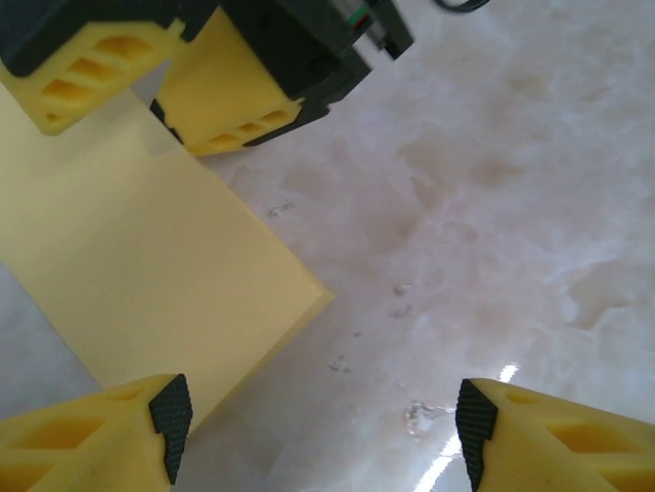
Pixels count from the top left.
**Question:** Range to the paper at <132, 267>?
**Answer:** 183 mm.

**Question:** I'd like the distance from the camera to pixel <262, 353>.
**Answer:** 177 mm.

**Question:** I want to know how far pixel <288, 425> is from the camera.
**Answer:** 169 mm.

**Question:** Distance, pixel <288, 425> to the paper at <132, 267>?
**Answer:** 99 mm.

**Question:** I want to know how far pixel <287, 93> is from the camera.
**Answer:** 131 mm.

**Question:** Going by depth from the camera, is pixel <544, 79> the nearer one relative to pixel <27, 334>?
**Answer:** No.

